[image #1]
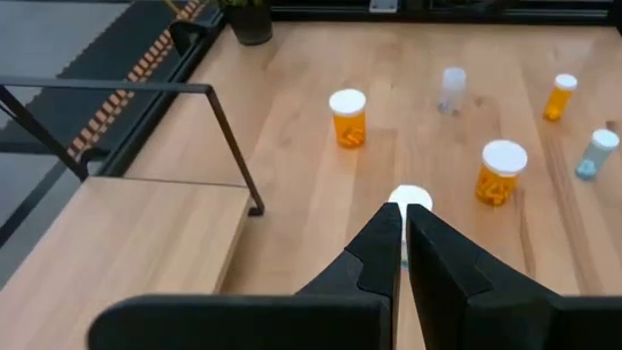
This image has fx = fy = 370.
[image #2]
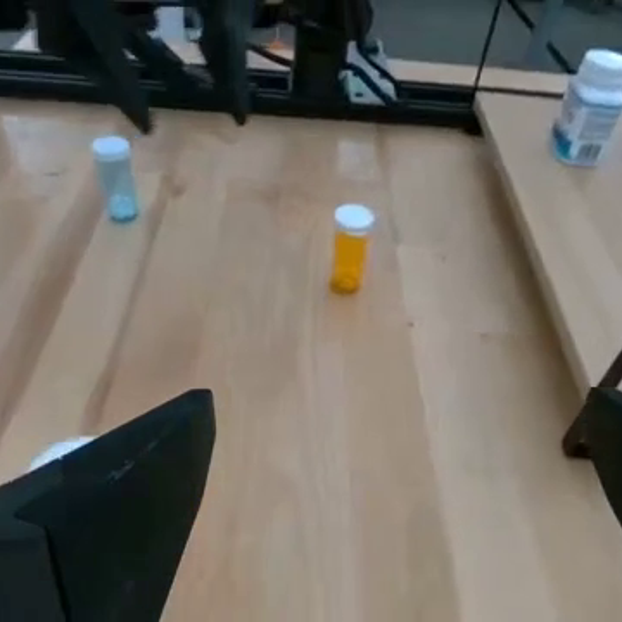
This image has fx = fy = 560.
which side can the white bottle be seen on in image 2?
right

